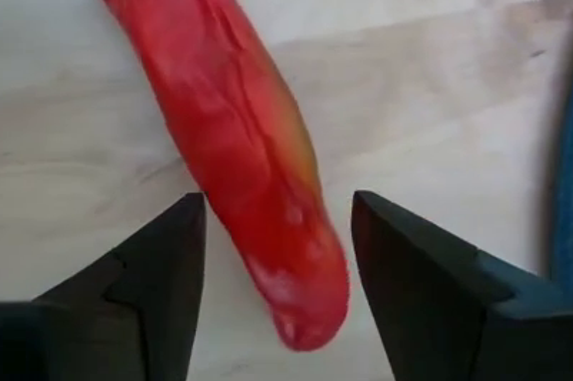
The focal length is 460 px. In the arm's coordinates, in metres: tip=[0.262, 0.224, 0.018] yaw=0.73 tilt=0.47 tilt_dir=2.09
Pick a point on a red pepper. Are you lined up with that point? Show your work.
Red pepper: pixel (219, 99)
Where the gripper would land: (278, 213)
Error right in the picture ≈ -0.015 m
Error up in the picture ≈ 0.025 m
Picture right, in the arm's axes = (cos(yaw), sin(yaw)) = (cos(0.73), sin(0.73)) = (0.745, 0.667)
Picture up, in the arm's axes = (-sin(yaw), cos(yaw)) = (-0.667, 0.745)
Move = error right × picture right + error up × picture up = -0.015 × (0.745, 0.667) + 0.025 × (-0.667, 0.745) = (-0.028, 0.009) m
New position = tip + move = (0.262, 0.224) + (-0.028, 0.009) = (0.234, 0.233) m
Distance to move = √((-0.028)² + 0.009²) = 0.029 m
Lined up (within 0.02 m)? 0.029 ≥ 0.02, so no
